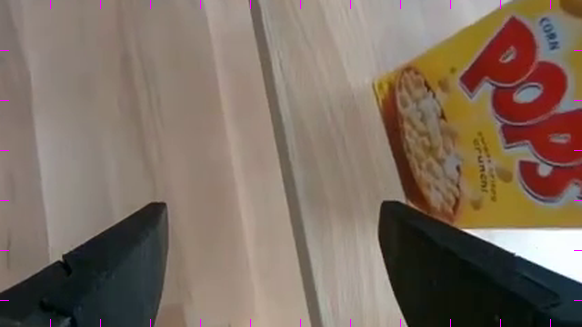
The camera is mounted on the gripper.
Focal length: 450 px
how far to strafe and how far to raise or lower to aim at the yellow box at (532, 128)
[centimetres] Right: 8.2 centimetres; up: 1.1 centimetres.
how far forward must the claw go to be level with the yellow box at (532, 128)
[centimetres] Approx. 3.7 centimetres.
